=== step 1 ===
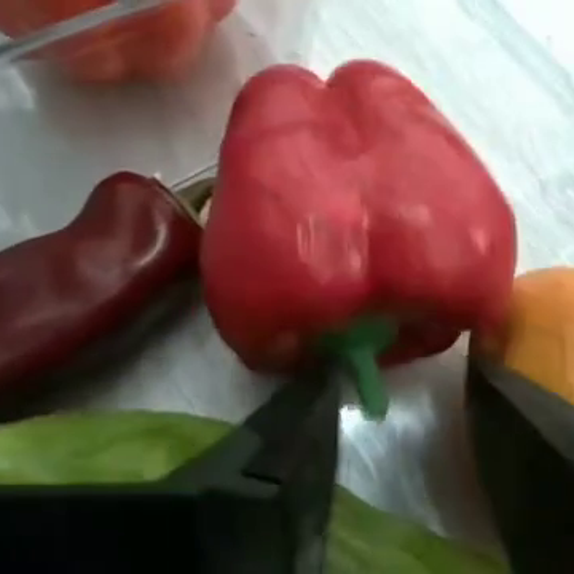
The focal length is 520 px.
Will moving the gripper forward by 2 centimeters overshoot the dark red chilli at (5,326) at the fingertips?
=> Yes.
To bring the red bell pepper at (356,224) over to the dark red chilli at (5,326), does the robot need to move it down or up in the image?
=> Down.
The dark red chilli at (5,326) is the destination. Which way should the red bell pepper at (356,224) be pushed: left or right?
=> Left.
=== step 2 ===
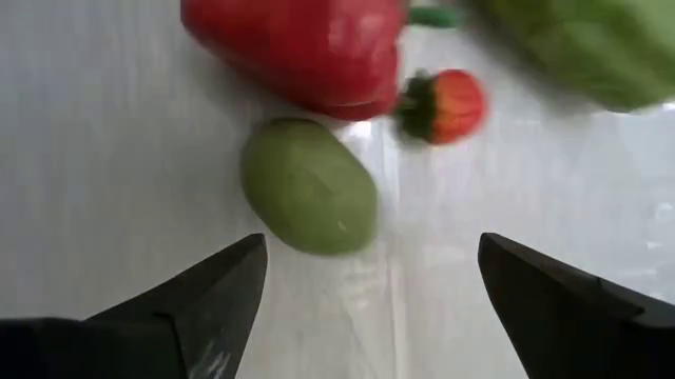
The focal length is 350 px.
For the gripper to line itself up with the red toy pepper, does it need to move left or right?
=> Left.
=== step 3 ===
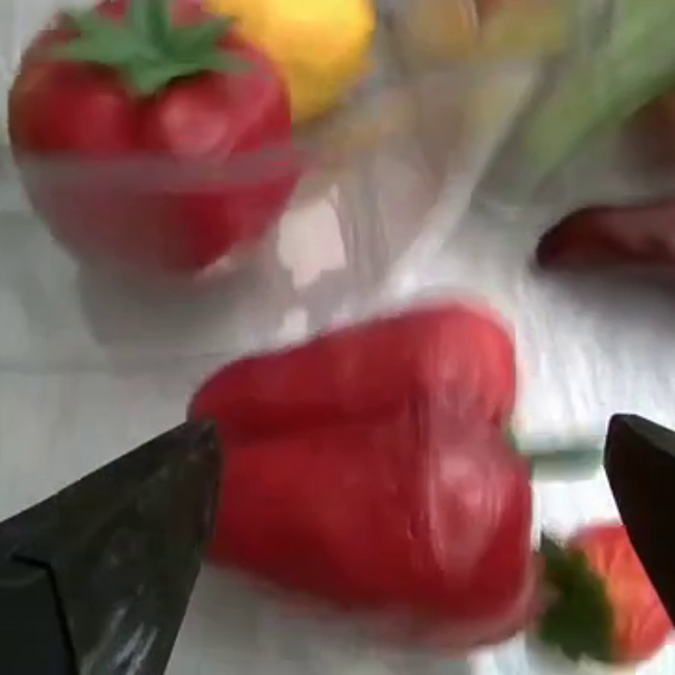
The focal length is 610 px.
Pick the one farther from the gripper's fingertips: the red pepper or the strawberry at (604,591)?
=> The strawberry.
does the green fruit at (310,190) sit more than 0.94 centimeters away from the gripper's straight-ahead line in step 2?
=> Yes.
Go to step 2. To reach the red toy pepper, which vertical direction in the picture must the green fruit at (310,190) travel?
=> Up.
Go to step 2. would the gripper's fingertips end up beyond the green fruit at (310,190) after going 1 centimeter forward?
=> No.
